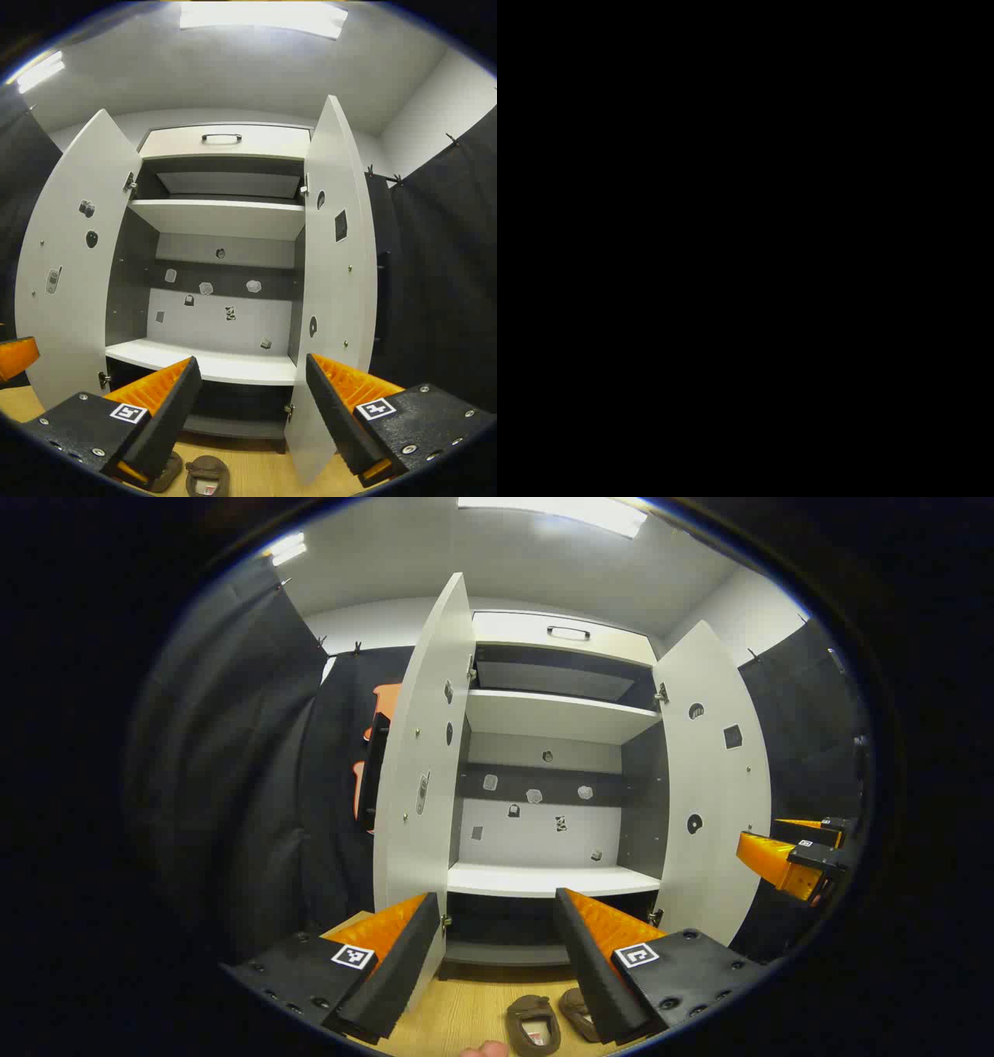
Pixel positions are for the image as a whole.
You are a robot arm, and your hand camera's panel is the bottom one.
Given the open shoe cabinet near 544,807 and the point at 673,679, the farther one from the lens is the open shoe cabinet near 544,807.
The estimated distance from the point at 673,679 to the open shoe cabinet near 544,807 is 0.561 m.
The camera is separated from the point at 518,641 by 0.547 m.
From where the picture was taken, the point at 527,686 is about 0.766 m away.
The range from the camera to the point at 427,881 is 0.314 m.
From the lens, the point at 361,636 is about 0.986 m away.
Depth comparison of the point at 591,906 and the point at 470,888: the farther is the point at 470,888.
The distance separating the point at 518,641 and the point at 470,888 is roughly 0.666 m.
